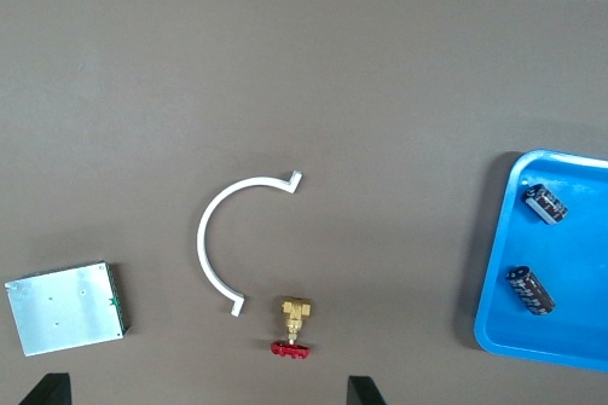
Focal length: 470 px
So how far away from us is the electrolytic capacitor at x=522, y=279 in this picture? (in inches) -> 23.1 inches
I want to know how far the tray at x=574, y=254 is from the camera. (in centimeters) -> 61.2 centimeters
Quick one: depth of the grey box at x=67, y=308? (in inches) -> 22.9 inches
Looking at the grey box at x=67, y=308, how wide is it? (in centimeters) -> 13.2 centimeters
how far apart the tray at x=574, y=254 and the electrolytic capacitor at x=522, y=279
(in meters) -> 0.093 meters
